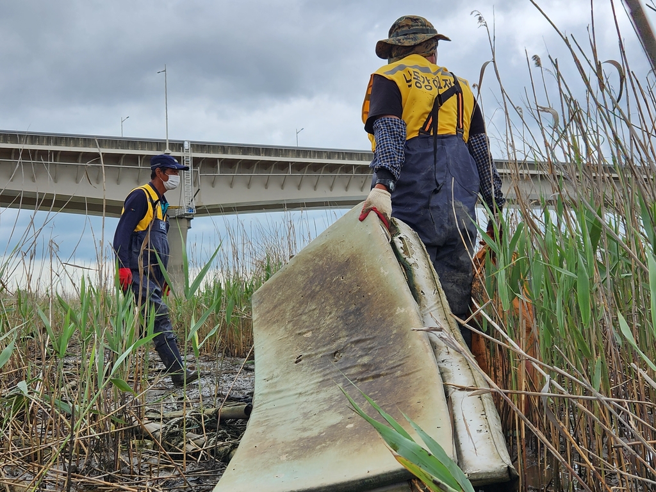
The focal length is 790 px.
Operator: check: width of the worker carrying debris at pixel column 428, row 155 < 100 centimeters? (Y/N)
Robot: Y
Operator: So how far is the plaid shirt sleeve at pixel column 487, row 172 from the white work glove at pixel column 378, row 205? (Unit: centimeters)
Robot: 85.4 centimeters
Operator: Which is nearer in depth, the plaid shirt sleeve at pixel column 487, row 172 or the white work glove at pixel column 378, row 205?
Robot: the white work glove
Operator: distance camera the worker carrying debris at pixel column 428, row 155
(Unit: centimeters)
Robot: 391.4 centimeters
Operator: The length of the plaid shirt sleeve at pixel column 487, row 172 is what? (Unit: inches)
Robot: 16.4 inches
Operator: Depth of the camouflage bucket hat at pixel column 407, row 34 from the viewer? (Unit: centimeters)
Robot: 405.9 centimeters
